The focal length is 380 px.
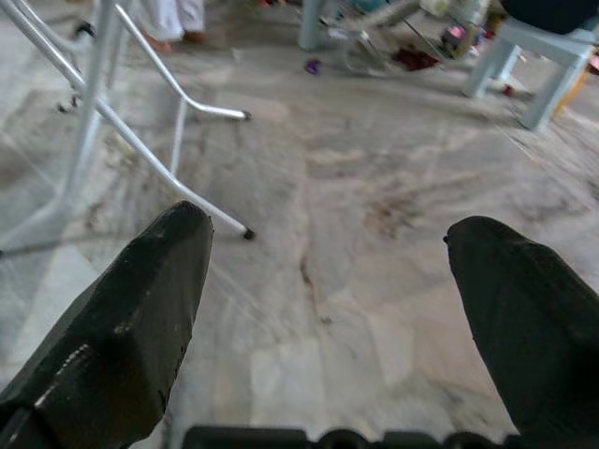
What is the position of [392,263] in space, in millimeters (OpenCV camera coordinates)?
(231, 109, 952)

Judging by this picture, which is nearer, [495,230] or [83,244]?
[495,230]

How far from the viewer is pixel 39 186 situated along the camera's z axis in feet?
3.323

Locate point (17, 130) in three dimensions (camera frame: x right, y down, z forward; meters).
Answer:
(-0.844, -0.267, 1.138)

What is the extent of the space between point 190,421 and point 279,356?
0.668 feet

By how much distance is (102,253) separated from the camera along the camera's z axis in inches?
35.60

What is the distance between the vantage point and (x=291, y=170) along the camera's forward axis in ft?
3.657

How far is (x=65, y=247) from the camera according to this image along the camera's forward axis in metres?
0.905

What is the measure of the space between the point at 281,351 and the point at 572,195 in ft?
3.403

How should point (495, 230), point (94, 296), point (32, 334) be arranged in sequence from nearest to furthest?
point (94, 296)
point (495, 230)
point (32, 334)

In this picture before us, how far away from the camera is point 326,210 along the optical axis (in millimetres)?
1033

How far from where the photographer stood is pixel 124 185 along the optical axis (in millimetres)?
1036

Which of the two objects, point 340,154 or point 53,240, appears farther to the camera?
point 340,154

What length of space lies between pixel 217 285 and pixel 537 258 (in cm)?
84.8

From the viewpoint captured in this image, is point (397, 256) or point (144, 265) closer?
point (144, 265)

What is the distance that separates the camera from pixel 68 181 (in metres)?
0.813

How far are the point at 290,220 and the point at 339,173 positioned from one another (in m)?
0.233

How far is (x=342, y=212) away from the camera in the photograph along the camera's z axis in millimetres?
1034

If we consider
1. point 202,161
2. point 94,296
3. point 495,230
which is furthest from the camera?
point 202,161

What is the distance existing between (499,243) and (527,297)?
15 millimetres

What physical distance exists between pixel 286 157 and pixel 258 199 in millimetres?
189

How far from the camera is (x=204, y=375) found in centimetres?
76.1

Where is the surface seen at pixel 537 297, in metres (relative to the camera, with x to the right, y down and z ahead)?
(0.041, 0.014, 0.066)
